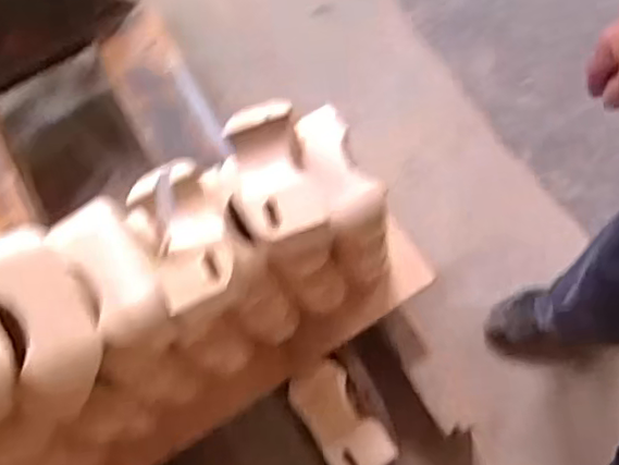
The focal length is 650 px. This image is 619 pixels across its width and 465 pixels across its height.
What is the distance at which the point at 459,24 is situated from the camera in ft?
4.674

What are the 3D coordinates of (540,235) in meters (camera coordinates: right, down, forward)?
(0.447, 0.006, 1.240)

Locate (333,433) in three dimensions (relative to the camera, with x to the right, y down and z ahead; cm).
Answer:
(3.7, 30.7, 98.3)

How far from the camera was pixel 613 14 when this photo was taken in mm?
1370

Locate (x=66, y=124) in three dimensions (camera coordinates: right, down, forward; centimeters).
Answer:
(-51.3, -22.8, 143.6)

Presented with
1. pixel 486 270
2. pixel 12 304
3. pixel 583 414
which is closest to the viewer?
pixel 12 304

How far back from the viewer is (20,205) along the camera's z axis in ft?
4.134

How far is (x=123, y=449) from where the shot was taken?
3.388 feet

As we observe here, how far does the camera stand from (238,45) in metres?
1.419

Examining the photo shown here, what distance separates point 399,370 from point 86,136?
84.3cm

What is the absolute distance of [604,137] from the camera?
1.275 m

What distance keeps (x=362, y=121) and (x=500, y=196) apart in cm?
32.4

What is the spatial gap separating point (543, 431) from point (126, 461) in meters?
0.703

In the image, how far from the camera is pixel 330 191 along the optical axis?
843 millimetres

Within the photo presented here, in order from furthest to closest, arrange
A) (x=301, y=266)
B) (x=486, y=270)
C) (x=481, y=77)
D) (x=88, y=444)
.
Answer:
1. (x=481, y=77)
2. (x=486, y=270)
3. (x=88, y=444)
4. (x=301, y=266)

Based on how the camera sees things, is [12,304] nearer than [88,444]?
Yes

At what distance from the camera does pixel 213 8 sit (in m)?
1.458

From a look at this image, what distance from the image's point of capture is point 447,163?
132.6 cm

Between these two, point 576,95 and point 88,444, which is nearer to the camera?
point 88,444

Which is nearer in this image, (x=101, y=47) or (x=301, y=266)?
(x=301, y=266)

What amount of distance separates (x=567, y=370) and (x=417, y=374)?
0.886ft

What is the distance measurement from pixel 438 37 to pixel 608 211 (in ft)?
1.704

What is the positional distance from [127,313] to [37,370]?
124mm
